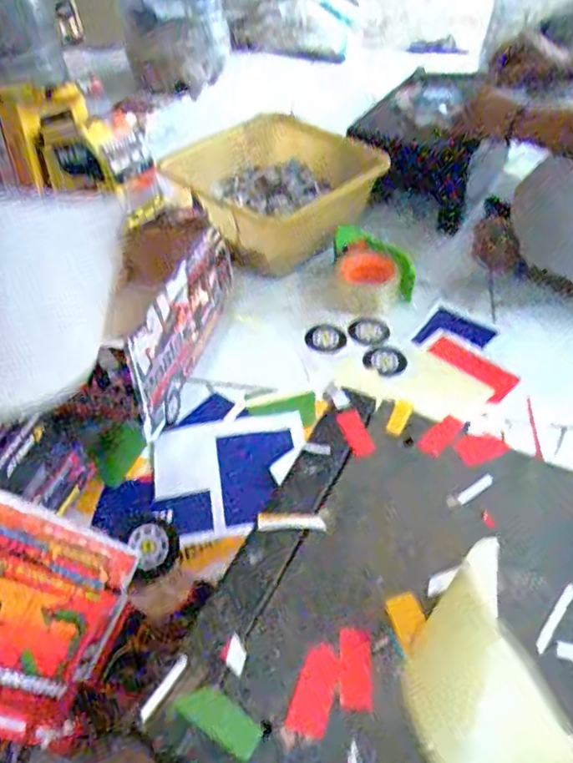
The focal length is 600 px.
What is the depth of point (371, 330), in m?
0.820
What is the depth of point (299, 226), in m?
0.907
